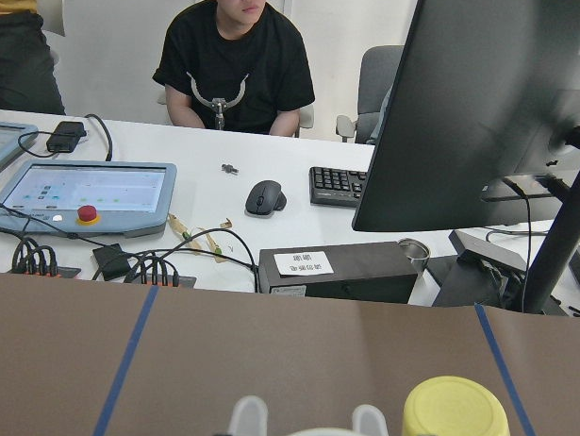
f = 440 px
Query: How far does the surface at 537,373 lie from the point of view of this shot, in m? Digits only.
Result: 0.477
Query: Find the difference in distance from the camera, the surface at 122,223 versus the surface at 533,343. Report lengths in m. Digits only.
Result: 0.220
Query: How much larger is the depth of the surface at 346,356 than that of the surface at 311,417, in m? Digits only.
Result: 0.062
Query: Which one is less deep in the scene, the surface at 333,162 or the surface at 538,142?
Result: surface at 538,142
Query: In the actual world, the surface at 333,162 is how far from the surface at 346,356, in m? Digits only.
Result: 0.652
